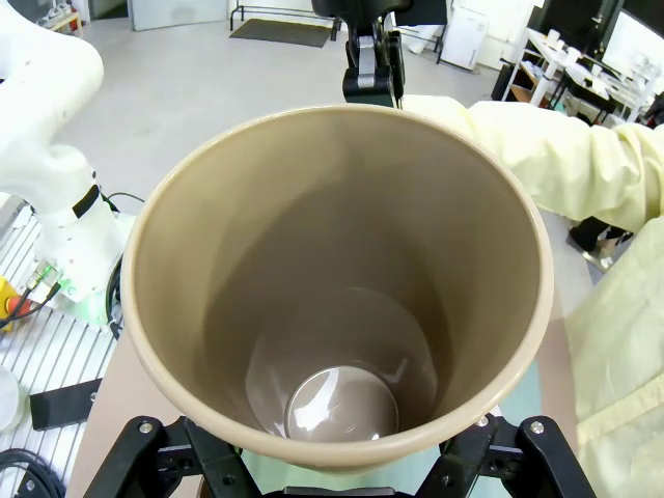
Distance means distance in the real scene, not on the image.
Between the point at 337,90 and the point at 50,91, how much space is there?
2345 mm

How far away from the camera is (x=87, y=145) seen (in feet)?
6.01

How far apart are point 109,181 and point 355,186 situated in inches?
77.72

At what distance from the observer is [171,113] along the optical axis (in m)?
2.08

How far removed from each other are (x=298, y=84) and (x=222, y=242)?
2.61m

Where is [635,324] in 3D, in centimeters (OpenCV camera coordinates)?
(34.3, 7.7, 33.0)

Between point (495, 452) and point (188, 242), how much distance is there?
4.40 inches

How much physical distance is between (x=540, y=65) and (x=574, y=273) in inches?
66.09

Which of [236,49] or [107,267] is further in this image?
[236,49]

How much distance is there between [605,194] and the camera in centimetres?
35.2

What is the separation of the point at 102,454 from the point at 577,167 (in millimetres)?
607

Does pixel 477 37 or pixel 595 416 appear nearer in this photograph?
pixel 595 416

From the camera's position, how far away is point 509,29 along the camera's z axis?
279.1cm

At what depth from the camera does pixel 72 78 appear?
0.36 metres

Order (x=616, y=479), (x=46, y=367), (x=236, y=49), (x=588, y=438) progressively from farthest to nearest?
1. (x=236, y=49)
2. (x=46, y=367)
3. (x=588, y=438)
4. (x=616, y=479)

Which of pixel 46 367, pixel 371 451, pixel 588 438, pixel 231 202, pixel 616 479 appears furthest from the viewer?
pixel 46 367

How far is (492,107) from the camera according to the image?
373 mm

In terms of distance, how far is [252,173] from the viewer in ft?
0.41

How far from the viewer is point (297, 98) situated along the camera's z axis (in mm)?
2318

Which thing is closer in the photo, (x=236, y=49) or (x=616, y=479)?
(x=616, y=479)

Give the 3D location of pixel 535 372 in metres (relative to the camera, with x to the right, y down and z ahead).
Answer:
(0.261, 0.151, 0.430)

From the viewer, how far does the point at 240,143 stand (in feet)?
0.38

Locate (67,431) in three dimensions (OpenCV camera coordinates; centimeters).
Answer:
(-41.0, 26.5, 42.6)
